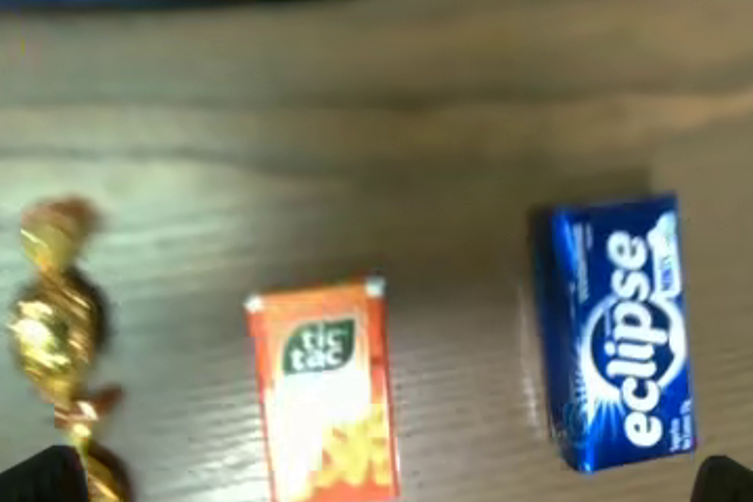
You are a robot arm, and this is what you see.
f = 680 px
If a tool sweeps the blue pack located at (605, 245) rightward in the camera image, does the blue pack get closer to the gold candy located at (57, 310)?
No
If something struck the blue pack on its right as seen in the photo, would the blue pack move toward the middle or the edge of the frame?
The middle
